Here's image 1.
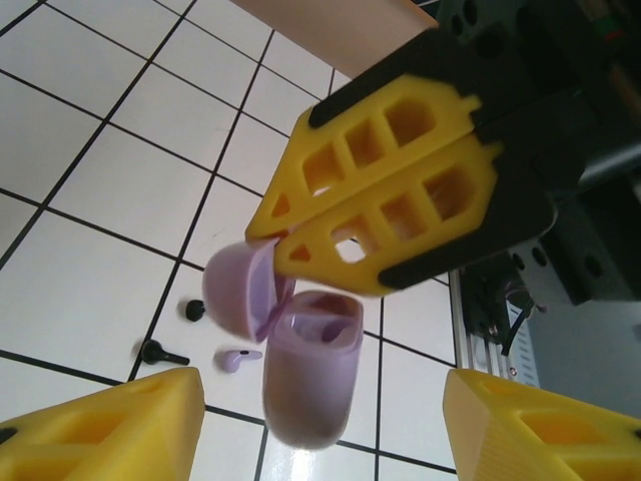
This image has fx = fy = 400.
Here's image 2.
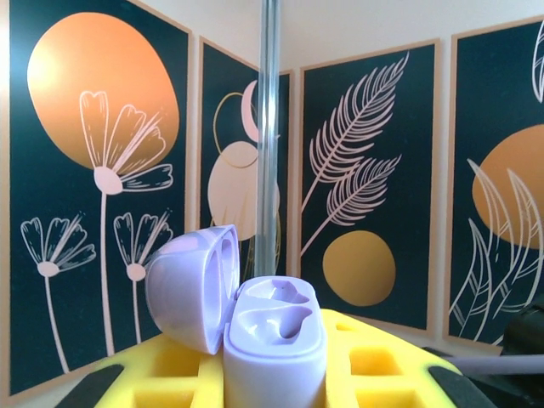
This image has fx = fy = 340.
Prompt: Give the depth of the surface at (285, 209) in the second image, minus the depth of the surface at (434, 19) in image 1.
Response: 326 millimeters

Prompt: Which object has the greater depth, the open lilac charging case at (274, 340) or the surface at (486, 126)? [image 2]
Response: The surface at (486, 126)

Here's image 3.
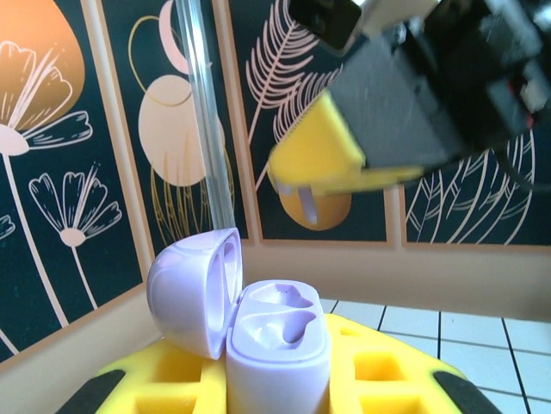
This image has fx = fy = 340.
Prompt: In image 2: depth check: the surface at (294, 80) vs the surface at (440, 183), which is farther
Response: The surface at (294, 80)

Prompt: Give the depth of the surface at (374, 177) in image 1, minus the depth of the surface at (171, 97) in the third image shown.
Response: -672 millimeters

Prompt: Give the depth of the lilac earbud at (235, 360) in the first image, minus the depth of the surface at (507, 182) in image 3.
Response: -320 millimeters

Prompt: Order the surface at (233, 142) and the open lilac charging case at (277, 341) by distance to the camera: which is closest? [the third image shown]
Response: The open lilac charging case at (277, 341)

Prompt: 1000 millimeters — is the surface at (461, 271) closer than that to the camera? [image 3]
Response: Yep

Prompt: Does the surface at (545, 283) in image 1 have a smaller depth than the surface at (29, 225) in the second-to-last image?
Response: Yep

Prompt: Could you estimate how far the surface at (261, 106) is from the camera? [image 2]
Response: 902 millimeters

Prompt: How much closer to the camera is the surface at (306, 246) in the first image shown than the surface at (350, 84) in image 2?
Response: 702 millimeters

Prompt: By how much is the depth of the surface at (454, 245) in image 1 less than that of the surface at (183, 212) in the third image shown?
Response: 707 millimeters

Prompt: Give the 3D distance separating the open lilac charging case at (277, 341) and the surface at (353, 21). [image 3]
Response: 170 millimeters

